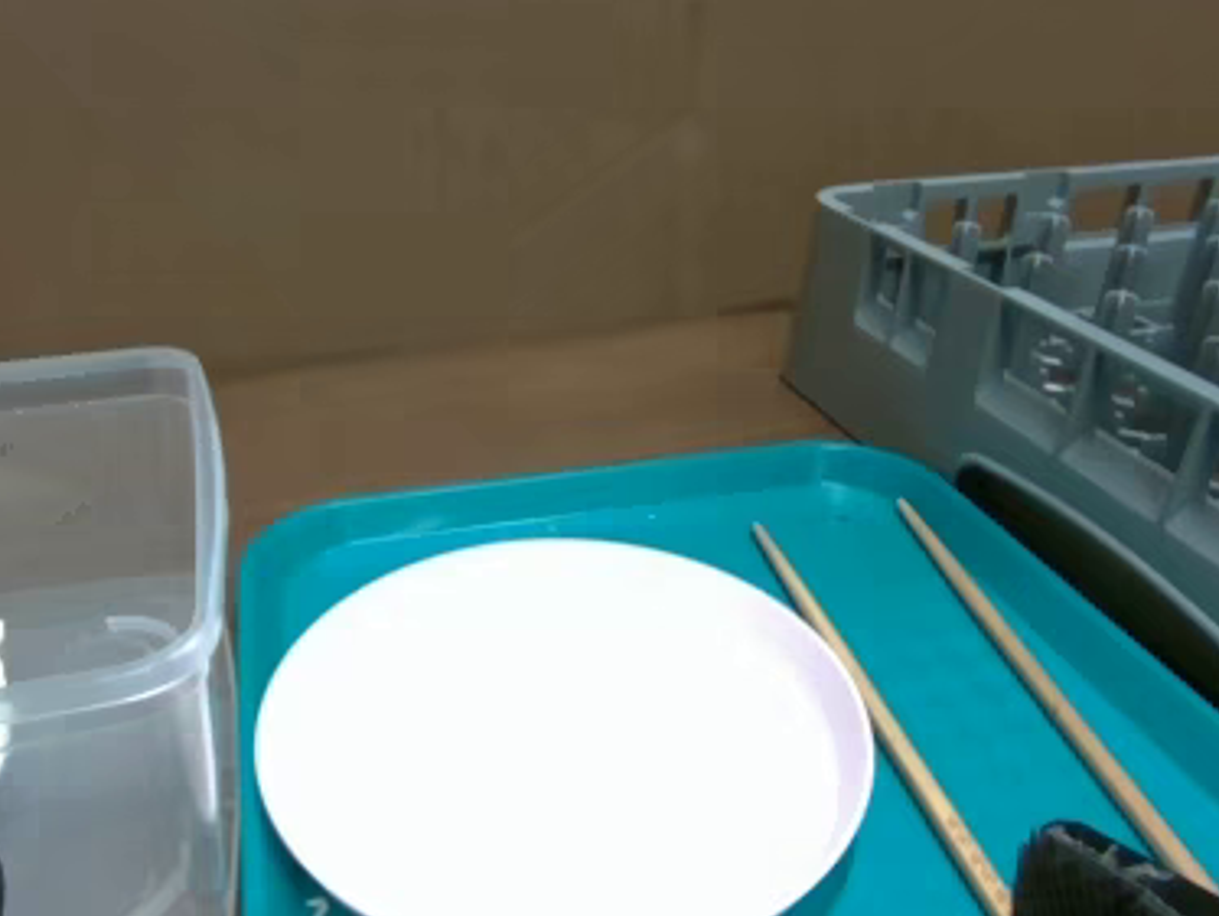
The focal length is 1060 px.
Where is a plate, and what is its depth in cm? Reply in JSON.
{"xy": [562, 728], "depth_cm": 34.4}
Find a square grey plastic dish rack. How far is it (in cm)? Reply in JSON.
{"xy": [1148, 360], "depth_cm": 36.4}
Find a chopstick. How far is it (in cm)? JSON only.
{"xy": [1113, 777], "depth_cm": 32.2}
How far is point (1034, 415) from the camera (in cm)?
42.3
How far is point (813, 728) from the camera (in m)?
0.333
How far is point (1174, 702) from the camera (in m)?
0.341
